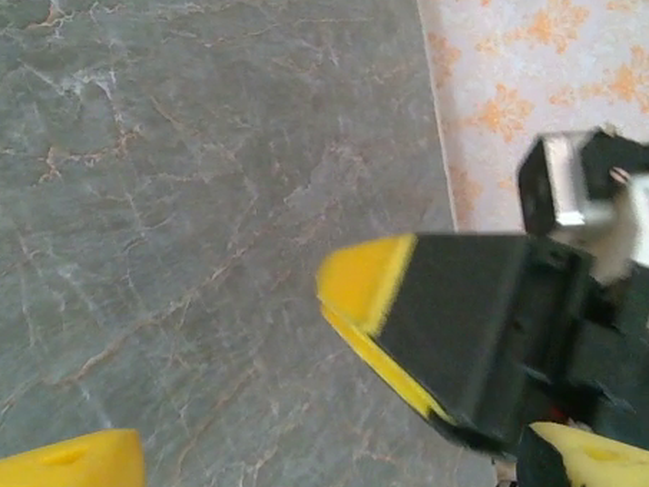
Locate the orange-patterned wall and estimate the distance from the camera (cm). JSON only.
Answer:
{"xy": [586, 17], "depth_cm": 51.9}

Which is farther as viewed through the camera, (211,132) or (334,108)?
(334,108)

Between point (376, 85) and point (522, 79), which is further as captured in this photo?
point (522, 79)

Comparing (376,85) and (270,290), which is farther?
(376,85)

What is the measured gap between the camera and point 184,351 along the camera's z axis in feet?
0.740

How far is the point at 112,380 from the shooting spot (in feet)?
0.646

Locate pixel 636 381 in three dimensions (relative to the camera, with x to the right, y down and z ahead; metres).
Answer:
(0.085, 0.038, 0.153)

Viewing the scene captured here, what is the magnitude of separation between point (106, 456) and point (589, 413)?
0.132 m

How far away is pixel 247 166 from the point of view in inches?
10.71

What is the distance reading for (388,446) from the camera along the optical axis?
356 millimetres

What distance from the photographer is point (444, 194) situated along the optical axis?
49.2 cm

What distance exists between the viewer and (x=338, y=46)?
1.195ft

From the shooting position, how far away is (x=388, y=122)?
1.360 feet

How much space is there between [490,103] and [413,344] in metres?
0.470

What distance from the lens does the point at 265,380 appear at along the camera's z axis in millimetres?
265

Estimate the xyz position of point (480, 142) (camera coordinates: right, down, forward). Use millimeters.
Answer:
(162, -105, 586)

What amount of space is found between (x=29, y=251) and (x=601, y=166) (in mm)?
198

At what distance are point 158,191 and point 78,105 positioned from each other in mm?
44
